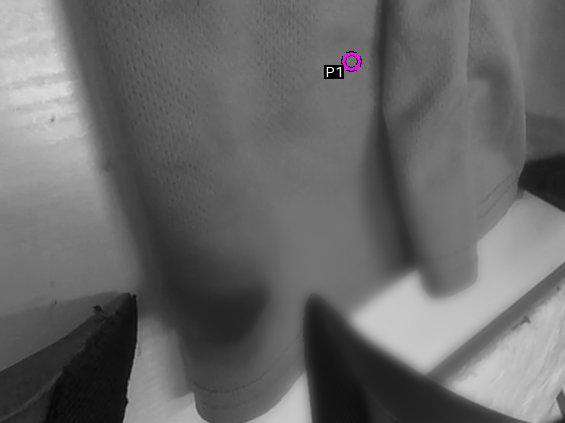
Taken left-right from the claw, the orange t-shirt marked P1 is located four centimetres right.
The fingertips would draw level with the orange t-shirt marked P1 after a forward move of seven centimetres.
